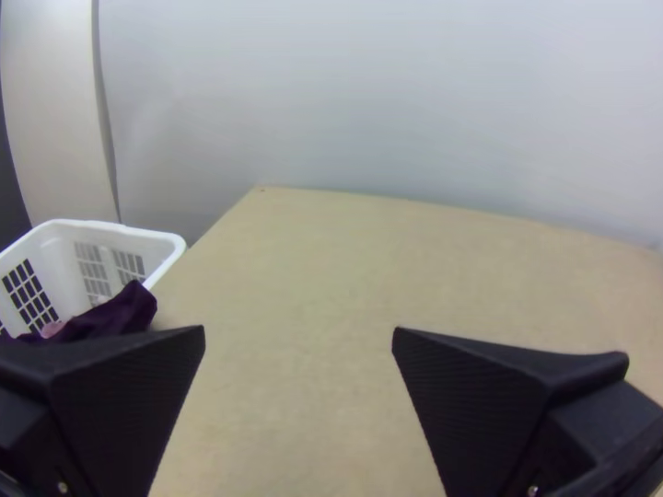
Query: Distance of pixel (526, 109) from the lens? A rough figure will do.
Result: roughly 47cm
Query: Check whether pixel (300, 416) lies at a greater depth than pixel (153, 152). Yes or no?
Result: no
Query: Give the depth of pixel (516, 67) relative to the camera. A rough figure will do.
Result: roughly 43cm
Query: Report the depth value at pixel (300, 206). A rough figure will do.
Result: roughly 52cm
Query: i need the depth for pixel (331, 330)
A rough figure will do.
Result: roughly 28cm
